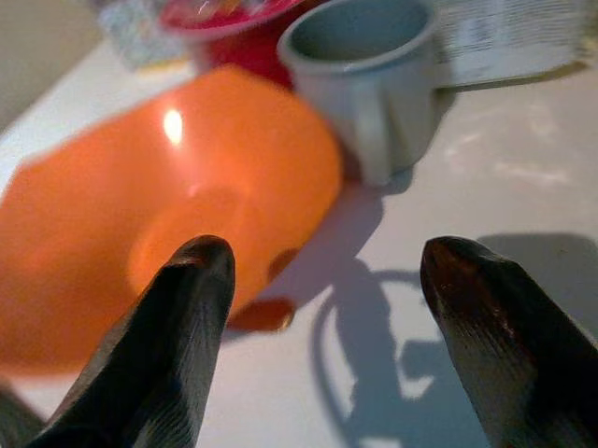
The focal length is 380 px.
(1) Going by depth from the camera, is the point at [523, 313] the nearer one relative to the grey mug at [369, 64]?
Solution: yes
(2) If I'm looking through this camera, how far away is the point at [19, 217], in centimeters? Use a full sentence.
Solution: From the lens, the point at [19, 217] is about 21.6 centimeters away.
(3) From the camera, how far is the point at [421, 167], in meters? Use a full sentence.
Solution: In this image, the depth of the point at [421, 167] is roughly 0.234 meters.
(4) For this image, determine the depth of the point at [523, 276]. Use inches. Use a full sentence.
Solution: The point at [523, 276] sits 2.8 inches from the camera.
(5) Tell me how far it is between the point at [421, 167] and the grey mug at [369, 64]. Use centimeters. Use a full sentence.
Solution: The point at [421, 167] and the grey mug at [369, 64] sit about 8.3 centimeters from each other.
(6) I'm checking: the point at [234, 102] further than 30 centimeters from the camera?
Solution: no
